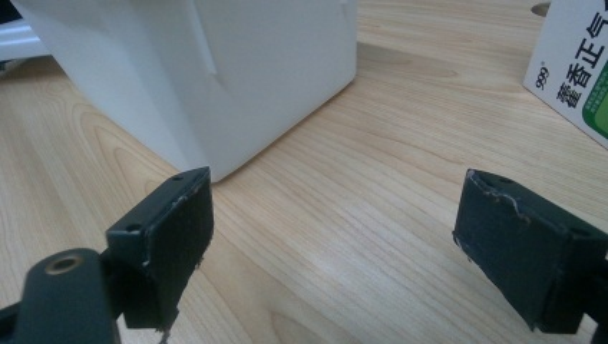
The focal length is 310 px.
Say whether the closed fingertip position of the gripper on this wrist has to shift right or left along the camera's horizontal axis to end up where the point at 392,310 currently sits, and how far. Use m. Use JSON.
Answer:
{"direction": "right", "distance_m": 0.027}

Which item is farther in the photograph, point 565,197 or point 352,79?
point 352,79

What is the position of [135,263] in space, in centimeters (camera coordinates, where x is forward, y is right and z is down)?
(6.3, -3.4, 1.9)

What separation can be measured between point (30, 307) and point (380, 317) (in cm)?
11.1

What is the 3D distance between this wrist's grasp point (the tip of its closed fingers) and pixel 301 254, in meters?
0.050

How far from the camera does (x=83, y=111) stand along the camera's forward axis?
0.293 metres

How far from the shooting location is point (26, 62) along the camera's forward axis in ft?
1.382

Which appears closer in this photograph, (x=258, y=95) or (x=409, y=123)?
(x=258, y=95)

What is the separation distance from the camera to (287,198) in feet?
0.577

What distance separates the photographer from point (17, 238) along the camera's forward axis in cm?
18.3

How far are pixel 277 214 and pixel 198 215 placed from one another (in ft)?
0.277

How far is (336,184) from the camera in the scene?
17.9 centimetres

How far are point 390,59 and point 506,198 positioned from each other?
0.233 meters

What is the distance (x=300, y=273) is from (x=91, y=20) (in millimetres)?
147

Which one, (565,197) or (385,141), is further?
(385,141)

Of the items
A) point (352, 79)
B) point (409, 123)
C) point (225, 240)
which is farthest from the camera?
point (352, 79)

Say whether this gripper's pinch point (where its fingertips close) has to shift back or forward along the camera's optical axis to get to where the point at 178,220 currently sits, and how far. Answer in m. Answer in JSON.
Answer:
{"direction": "back", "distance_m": 0.037}

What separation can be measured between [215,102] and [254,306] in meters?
0.101

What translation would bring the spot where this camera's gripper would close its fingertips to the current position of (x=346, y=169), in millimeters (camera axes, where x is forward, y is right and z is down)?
(73, 17, -8)

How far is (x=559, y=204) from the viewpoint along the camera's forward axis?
14.8 cm

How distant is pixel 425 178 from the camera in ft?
0.565

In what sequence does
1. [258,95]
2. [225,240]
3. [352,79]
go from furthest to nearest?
1. [352,79]
2. [258,95]
3. [225,240]

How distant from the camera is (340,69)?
0.751 ft

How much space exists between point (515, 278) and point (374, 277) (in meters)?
0.067

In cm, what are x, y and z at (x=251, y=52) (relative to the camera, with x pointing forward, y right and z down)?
(16.5, -2.7, -6.3)

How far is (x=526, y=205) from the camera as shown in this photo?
71 mm

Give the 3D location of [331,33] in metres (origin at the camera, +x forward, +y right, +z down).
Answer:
(0.206, 0.019, -0.092)
